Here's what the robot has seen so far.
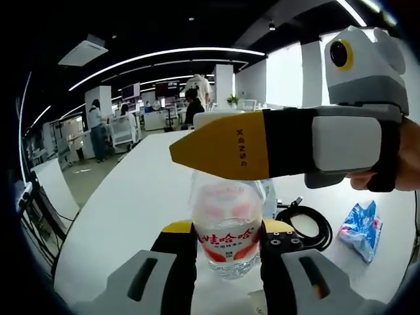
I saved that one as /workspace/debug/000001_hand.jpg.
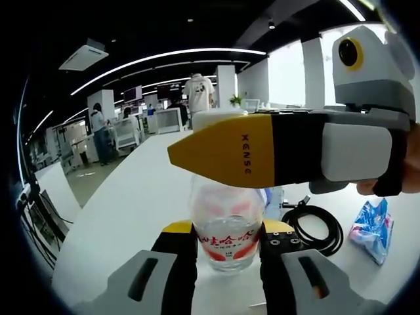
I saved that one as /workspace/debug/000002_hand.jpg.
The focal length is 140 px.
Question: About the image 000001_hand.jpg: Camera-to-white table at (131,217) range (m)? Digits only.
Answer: 0.23

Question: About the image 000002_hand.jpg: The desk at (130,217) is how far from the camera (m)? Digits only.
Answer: 0.22

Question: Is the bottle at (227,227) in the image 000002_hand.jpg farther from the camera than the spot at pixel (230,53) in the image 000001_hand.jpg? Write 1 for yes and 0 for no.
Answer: 0

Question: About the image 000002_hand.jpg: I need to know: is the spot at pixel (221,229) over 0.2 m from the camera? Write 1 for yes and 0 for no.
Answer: 0

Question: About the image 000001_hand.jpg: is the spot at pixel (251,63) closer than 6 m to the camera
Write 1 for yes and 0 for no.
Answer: 1

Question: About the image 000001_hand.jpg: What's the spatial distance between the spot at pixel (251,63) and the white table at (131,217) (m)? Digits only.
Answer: 5.90

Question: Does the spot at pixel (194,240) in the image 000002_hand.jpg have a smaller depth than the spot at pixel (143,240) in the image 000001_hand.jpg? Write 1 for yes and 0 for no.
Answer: 1

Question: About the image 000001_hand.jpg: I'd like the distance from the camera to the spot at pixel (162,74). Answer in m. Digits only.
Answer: 4.50

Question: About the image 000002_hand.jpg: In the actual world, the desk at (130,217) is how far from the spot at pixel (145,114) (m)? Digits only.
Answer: 5.25

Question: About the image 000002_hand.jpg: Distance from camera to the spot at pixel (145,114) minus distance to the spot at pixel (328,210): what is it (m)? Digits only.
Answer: 4.12

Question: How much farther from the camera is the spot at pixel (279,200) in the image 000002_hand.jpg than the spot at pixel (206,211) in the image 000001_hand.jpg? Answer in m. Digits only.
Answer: 0.14

